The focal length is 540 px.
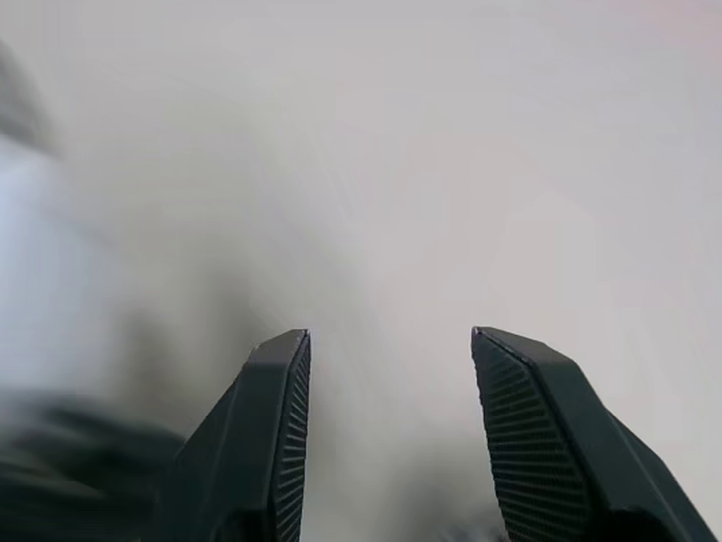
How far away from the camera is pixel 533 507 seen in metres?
0.074

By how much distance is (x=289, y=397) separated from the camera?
7.2 cm

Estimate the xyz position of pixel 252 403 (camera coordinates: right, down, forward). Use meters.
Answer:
(-0.014, 0.018, 0.070)

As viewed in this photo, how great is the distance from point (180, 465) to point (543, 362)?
51 mm

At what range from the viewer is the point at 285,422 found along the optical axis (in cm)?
6.8

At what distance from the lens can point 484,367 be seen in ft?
0.321

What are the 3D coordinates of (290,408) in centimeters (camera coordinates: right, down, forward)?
(-0.9, 1.8, 7.1)

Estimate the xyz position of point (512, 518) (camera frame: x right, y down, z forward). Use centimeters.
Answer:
(2.3, 3.8, 8.2)

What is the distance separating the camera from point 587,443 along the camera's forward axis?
0.214 ft

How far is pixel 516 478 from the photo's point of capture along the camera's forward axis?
0.263ft

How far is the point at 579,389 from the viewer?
7.3 cm

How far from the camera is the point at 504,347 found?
90mm

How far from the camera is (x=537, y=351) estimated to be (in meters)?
0.085
